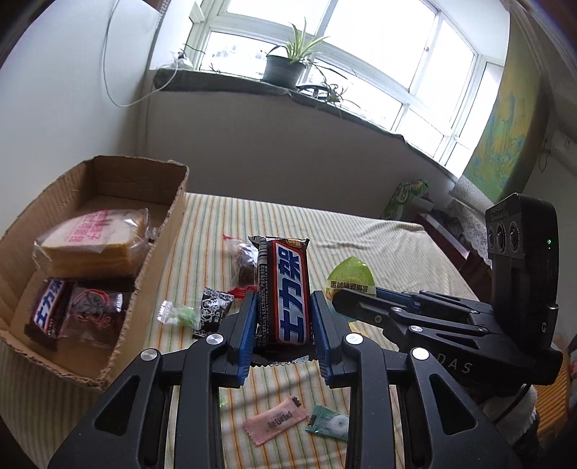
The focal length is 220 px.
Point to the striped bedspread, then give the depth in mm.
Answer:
(378, 245), 374 mm

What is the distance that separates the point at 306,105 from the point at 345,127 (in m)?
0.169

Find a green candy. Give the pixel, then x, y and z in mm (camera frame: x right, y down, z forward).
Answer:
(179, 314), at (-90, 65, 168)

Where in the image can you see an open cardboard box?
(158,260)

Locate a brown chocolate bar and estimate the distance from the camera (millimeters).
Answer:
[285, 288], 112 millimeters

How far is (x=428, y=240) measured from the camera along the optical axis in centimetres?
47.4

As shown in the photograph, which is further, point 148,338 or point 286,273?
point 148,338

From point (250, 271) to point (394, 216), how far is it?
3.122ft

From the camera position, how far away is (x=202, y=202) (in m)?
0.306

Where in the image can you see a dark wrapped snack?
(91, 314)

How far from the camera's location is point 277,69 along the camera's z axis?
590 mm

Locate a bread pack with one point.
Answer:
[90, 245]

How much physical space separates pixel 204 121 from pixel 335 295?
667 mm

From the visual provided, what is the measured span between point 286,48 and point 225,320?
32.21 inches

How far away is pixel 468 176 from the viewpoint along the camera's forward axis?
934 mm

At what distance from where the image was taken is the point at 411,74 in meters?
1.211

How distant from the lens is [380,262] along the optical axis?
0.337 m

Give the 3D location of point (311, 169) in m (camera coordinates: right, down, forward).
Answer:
(0.101, -0.257, 0.788)

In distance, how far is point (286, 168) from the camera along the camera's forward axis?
0.764 meters

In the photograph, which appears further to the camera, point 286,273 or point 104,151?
point 104,151

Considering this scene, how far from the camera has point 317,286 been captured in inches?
10.02

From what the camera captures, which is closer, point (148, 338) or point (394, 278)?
point (148, 338)

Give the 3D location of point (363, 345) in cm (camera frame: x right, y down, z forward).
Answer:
(3.0, 4.0, 7.3)
